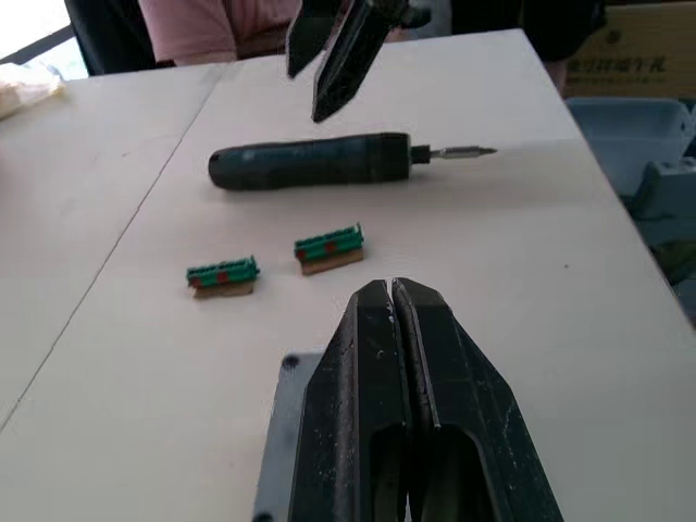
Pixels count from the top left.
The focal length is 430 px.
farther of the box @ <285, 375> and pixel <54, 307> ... Pixel <54, 307>.
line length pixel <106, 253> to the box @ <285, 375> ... 24.1 cm.
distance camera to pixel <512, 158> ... 35.4 cm.
